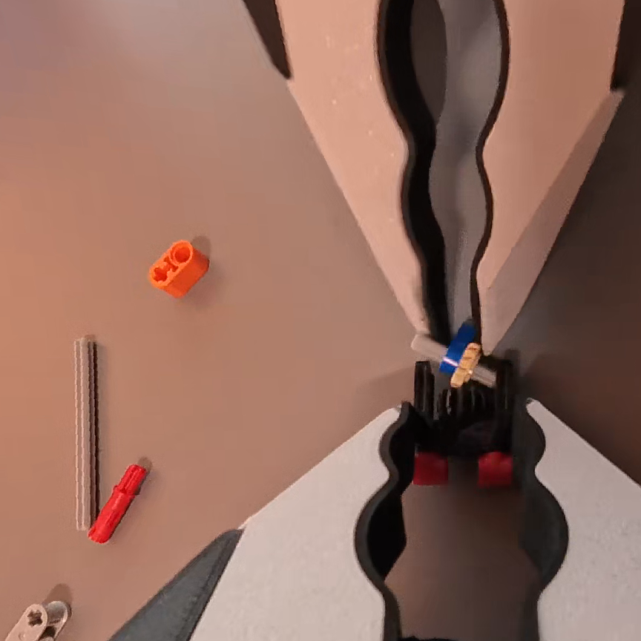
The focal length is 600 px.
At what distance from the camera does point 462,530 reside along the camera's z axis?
140mm

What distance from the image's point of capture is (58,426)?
195 mm

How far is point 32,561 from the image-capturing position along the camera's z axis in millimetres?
183

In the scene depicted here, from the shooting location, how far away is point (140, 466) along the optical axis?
6.98 inches

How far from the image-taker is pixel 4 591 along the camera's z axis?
18.3cm

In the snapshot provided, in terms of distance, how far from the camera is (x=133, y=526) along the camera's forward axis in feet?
0.575

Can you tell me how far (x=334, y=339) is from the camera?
0.562 feet

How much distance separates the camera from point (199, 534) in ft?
0.548

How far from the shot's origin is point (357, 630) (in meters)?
0.070
